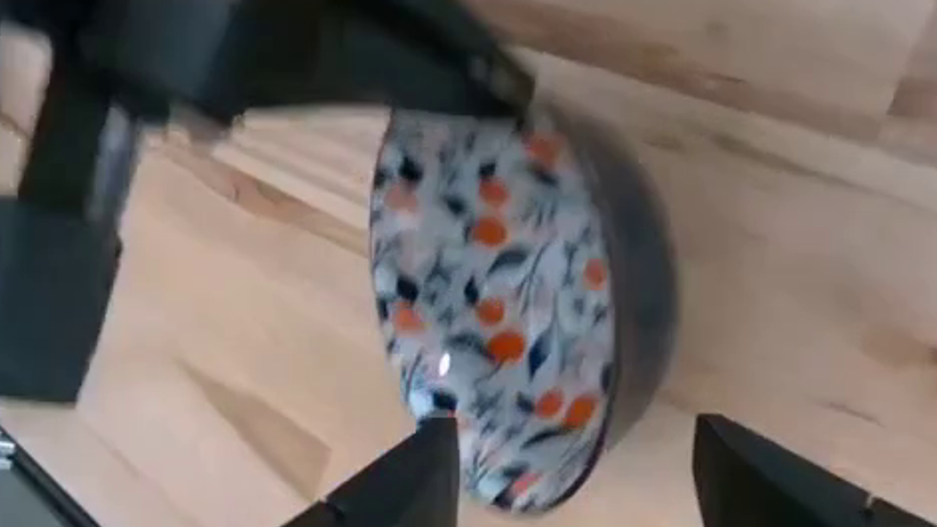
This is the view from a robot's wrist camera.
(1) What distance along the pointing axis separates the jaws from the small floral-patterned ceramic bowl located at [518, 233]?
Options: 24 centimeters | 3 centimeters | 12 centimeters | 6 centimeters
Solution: 12 centimeters
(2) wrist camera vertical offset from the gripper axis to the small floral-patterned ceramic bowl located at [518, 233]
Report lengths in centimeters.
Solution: up by 1 centimeter
